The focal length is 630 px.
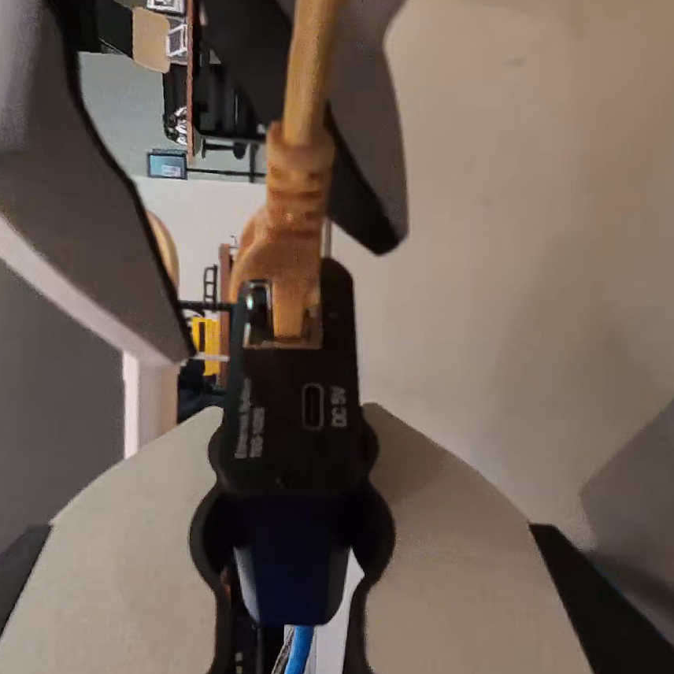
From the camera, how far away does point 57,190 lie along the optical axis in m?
0.08

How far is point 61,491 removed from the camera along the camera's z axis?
0.42 metres

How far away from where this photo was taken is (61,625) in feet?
0.23

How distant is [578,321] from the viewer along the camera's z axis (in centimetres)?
15.9

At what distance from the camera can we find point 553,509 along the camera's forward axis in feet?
0.52

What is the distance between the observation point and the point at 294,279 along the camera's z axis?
0.10 m

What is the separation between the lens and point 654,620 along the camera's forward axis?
12.0 cm

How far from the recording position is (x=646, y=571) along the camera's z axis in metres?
0.12

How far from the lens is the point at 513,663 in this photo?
6.8 centimetres
